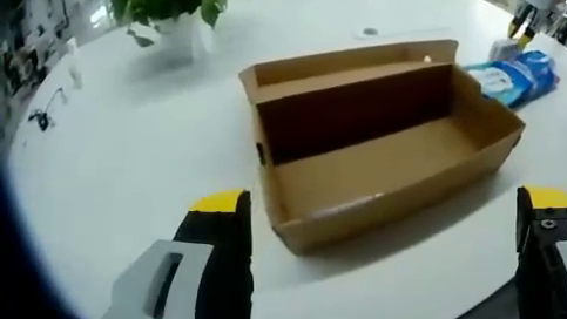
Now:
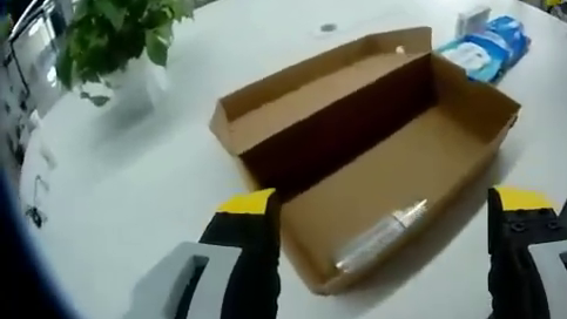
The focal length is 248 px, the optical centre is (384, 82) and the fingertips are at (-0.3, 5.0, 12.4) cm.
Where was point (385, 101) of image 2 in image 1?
[400, 97]
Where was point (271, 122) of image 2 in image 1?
[295, 88]
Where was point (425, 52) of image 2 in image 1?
[447, 62]
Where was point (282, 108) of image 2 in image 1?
[308, 84]
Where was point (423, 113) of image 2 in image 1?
[435, 120]
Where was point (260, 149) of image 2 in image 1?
[277, 105]
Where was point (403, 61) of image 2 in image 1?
[425, 65]
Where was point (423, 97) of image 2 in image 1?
[438, 106]
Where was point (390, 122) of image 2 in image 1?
[402, 120]
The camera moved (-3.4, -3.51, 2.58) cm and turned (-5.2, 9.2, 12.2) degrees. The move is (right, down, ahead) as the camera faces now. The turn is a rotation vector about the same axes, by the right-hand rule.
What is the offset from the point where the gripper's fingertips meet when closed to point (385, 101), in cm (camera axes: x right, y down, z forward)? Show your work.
In image 1: (400, 97)
Lens distortion: small
Corrected for the turn = (400, 97) rotated by (5.2, -9.2, -12.2) degrees = (361, 75)
Shift in y = 75 - 101 = -26 px
Pixels from centre = 75 - 82 = -7 px
Depth = (focal length × move down - pixels from centre × move ahead) / shift = (248 × (-3.51) - (-7) × 2.58) / (-26) = (-870.48 - (-18.06)) / (-26) = -852.42 / (-26) = 32.8 cm
Right of the camera = (x - centre x) × depth / focal length = (385 - 384) × 32.8 / 248 = 0.1 cm
Down from the camera = (y - centre y) × depth / focal length = (101 - 82) × 32.8 / 248 = 2.5 cm
Offset = (right, down, depth) - fingertips = (0.1, 2.5, 32.8) - (-0.3, 5.0, 12.4) = (0.4, -2.5, 20.4) cm
If I closed now, would that point be between the fingertips? no
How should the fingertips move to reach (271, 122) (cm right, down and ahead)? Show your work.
In image 1: (295, 88)
Lens distortion: small
Corrected for the turn = (295, 88) rotated by (5.2, -9.2, -12.2) degrees = (249, 90)
Shift in y = 90 - 122 = -32 px
Pixels from centre = 90 - 82 = 8 px
Depth = (focal length × move down - pixels from centre × move ahead) / shift = (248 × (-3.51) - 8 × 2.58) / (-32) = (-870.48 - 20.64) / (-32) = -891.12 / (-32) = 27.8 cm
Right of the camera ≈ -13.8 cm
Down from the camera ≈ 4.9 cm
Offset = (right, down, depth) - fingertips = (-13.8, 4.9, 27.8) - (-0.3, 5.0, 12.4) = (-13.5, -0.1, 15.4) cm
If I closed now, would that point be between the fingertips? no
